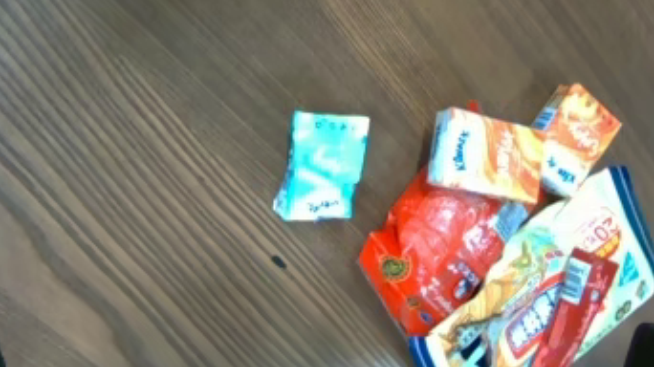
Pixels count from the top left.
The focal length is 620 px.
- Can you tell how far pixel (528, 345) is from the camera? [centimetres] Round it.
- 49 centimetres.
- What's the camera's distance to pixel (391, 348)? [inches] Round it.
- 19 inches.
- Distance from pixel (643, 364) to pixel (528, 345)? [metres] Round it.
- 0.43 metres.
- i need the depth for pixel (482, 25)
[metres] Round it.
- 0.46 metres.
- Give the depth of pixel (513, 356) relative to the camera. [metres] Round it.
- 0.49 metres.
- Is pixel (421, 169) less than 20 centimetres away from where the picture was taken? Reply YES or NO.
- NO.
